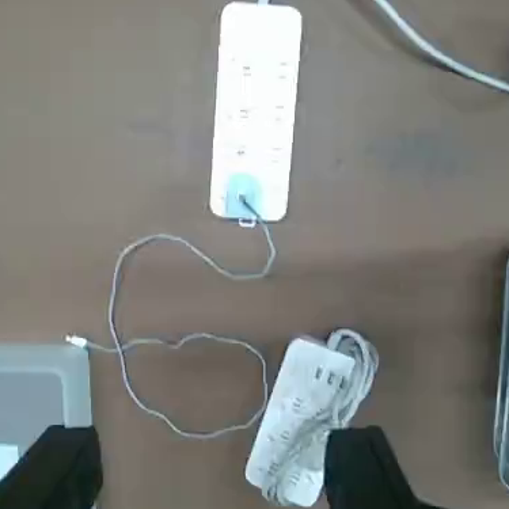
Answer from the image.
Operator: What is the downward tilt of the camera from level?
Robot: 81°
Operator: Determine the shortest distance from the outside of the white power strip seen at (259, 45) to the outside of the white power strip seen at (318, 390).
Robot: 131 mm
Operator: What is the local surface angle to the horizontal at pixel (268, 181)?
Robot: 1°
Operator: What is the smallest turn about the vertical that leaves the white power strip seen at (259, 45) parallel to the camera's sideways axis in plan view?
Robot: 86°
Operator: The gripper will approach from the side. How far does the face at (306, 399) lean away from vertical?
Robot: 72°
